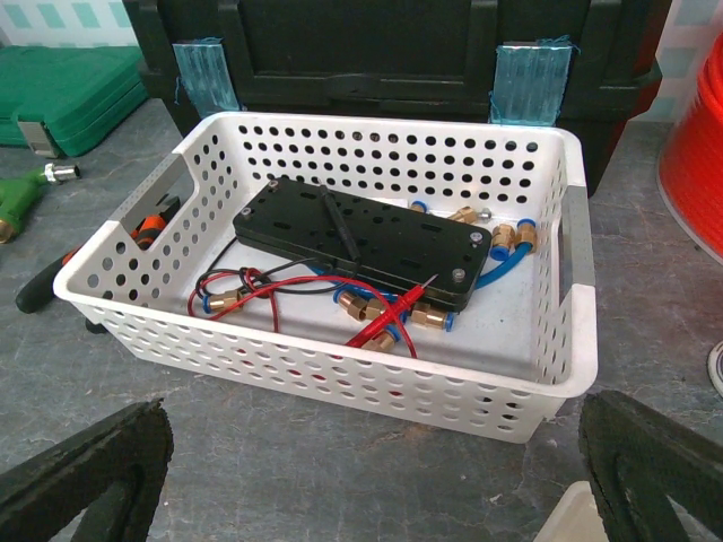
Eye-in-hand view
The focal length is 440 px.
- Find the real distance, not the image one, between the basket near (339, 373) and the black plate near (362, 237). (Unit: inches) Digits only.
= 4.9
- Find the real distance, not the image one, between the spot at pixel (237, 197) and the spot at pixel (315, 422). (Unit: inches) Digits only.
= 9.0
- Find the real distance, not the image one, between the spot at pixel (647, 367) and the spot at pixel (322, 308). (Unit: inches) Digits only.
= 8.5
- Find the real distance, not the image one, between the spot at pixel (400, 156) and the spot at pixel (618, 285). (Unit: inches) Digits only.
= 7.4
- How far back from the lens is the black plate near (362, 237) (inches)? Digits only.
= 12.9
- Please report the distance between the lens and the basket near (339, 373). (Unit: inches) Digits only.
= 9.0
- Check the photo: how much farther is the spot at pixel (400, 156) than the spot at pixel (685, 386) (inches)? Digits only.
= 3.5
- Report the depth value at the spot at pixel (322, 308). (Unit: inches) Digits only.
= 12.6
